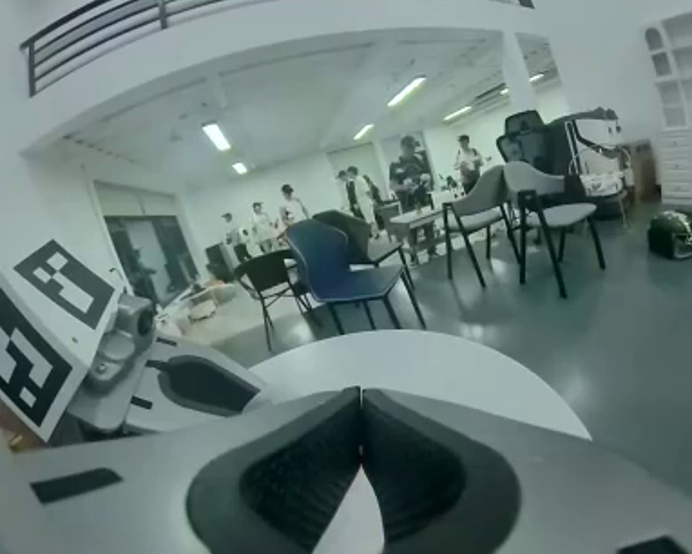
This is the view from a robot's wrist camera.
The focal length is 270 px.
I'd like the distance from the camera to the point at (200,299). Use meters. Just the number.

4.92

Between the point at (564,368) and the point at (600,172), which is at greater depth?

point at (600,172)

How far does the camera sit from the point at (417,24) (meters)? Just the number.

2.26

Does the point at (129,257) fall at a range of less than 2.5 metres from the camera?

No

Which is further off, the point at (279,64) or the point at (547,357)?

point at (279,64)

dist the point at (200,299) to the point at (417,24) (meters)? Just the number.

5.53

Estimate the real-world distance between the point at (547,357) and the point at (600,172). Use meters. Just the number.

2.45

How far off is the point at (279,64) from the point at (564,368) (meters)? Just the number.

4.00

